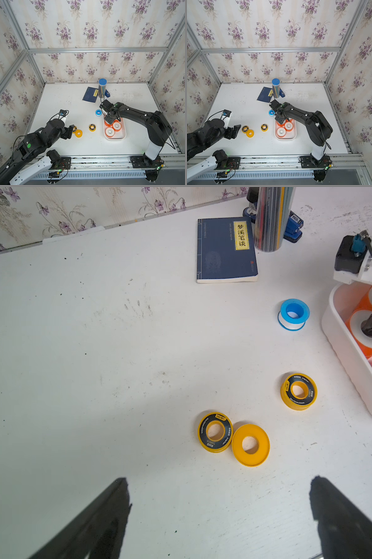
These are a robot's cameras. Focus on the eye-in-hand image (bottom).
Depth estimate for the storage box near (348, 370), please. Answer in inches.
12.0 inches.
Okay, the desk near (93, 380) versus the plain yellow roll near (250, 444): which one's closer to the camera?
The plain yellow roll.
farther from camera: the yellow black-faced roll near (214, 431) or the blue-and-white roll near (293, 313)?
The blue-and-white roll.
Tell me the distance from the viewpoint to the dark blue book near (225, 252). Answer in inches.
17.8 inches.
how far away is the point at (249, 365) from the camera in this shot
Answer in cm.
35.6 centimeters.
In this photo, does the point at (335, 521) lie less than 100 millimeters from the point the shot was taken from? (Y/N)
Y.
